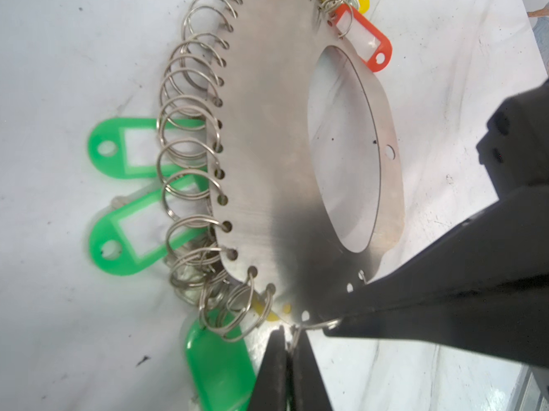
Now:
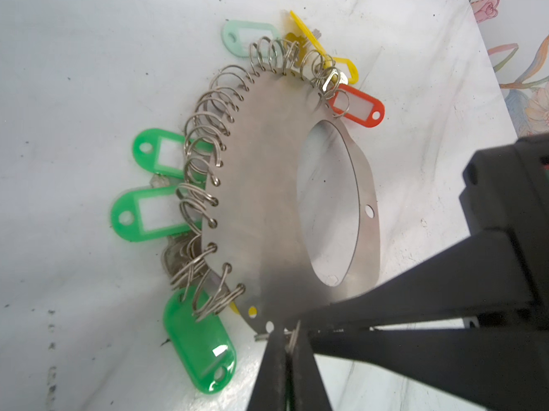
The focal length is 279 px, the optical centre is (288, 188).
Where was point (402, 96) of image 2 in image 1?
[420, 28]
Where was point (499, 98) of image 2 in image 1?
[527, 28]
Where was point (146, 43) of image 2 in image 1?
out of view
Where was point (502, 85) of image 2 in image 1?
[529, 13]
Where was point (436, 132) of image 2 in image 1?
[459, 71]
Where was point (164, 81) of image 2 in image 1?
[107, 19]
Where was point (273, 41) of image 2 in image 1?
out of view
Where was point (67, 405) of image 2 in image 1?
out of view
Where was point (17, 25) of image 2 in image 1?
out of view
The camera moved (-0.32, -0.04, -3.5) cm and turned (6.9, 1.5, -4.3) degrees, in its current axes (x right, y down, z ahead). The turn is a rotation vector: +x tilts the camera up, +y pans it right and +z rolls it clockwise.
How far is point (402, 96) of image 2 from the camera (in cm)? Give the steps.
Match in image 1: (420, 28)
Lens distortion: small, but non-square pixels can throw off triangulation
Depth by eye ≈ 30.6 cm
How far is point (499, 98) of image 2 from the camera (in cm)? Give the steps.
Match in image 1: (527, 28)
Lens distortion: small, but non-square pixels can throw off triangulation
Depth by eye ≈ 54.1 cm
